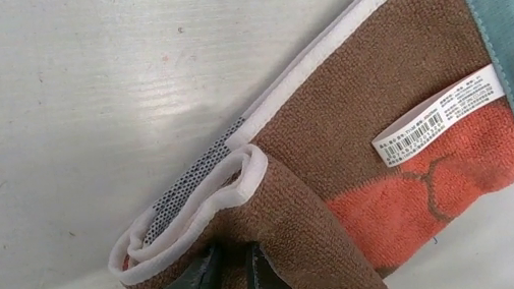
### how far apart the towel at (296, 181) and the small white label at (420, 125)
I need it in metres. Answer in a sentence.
From the towel at (296, 181) to the small white label at (420, 125) it is 0.064 m.

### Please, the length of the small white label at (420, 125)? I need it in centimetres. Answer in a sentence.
The length of the small white label at (420, 125) is about 6.2 cm.

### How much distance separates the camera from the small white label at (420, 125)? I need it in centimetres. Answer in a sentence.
The camera is separated from the small white label at (420, 125) by 16.5 cm.

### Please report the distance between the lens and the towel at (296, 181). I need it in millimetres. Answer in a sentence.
In camera coordinates, the towel at (296, 181) has a depth of 141 mm.

